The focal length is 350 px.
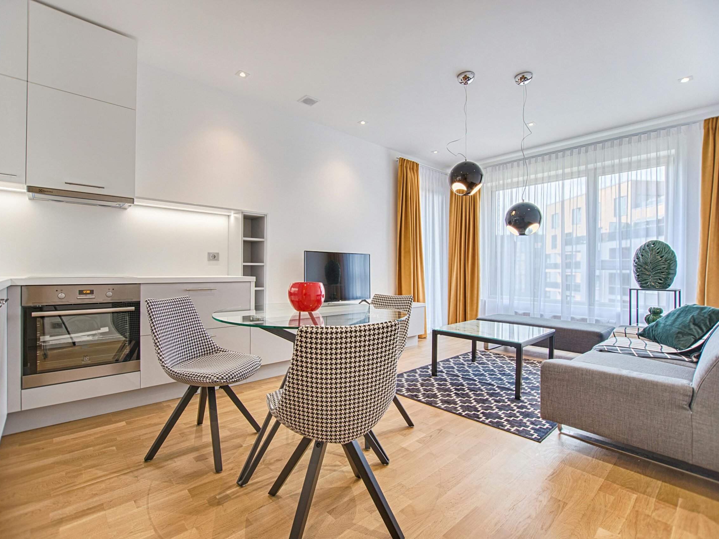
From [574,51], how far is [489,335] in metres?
2.40

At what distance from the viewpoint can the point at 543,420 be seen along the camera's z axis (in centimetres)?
250

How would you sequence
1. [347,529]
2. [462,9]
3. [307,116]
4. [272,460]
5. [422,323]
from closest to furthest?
[347,529]
[272,460]
[462,9]
[307,116]
[422,323]

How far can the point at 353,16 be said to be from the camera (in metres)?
2.40

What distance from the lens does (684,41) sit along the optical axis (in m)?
2.71

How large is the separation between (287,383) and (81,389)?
6.64ft

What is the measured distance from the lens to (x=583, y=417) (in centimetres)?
205

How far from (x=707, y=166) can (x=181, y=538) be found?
18.0ft

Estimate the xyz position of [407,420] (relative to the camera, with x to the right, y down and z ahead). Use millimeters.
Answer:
(322, 1012, 2362)

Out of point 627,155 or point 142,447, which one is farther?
point 627,155

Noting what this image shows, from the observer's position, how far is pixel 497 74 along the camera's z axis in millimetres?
3140

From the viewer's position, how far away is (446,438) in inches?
87.6

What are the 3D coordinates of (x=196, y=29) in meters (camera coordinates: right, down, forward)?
(-1.18, -1.74, 2.53)

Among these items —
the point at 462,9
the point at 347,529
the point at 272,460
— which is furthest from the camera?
the point at 462,9

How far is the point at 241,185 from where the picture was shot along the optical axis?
3577mm

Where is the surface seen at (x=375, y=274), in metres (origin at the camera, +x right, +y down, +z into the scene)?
(0.23, 0.07, 5.02)

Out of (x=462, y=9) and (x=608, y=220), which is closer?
(x=462, y=9)

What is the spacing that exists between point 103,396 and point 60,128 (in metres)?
1.91

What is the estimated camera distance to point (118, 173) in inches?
104

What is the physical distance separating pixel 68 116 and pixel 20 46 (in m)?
0.45

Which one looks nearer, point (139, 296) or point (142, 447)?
point (142, 447)

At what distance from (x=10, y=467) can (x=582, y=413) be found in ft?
10.3

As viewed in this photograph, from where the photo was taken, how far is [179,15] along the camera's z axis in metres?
2.39
